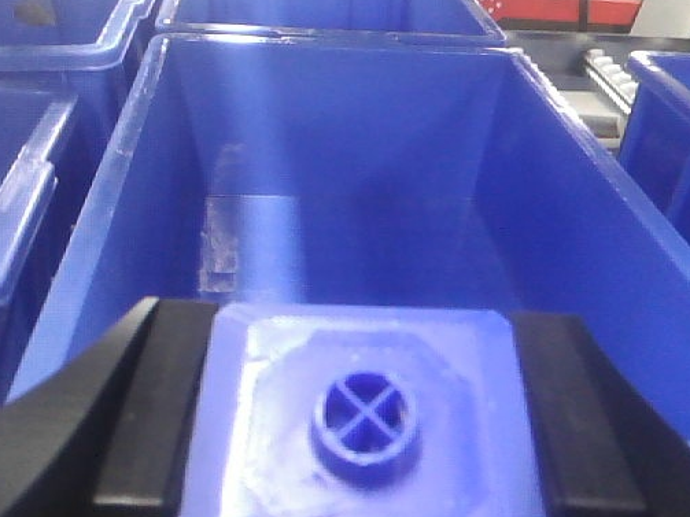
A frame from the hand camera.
<question>The point at [7, 440] vs the point at [631, 307]: is the first one nearer the camera? Yes or no?</question>
<answer>Yes</answer>
<question>What's the depth to the point at [277, 435]?</question>
<answer>Maybe 8.4cm.</answer>
<question>Looking at this photo, what's the depth of the point at [364, 3]?</question>
<answer>Close to 101.6cm.</answer>
<question>How far do you reckon the point at [539, 54] is from the point at [277, 435]?</question>
<answer>It's about 111.5cm.</answer>
<question>Next: the point at [539, 54] or the point at [177, 154], which is closer to the camera?</question>
<answer>Pretty sure it's the point at [177, 154].</answer>
<question>Can you estimate how far the point at [7, 440] is from the point at [269, 340]?</question>
<answer>I'd say 3.3cm.</answer>
<question>Depth of the point at [269, 340] from the viewer?</question>
<answer>9.4cm or so.</answer>
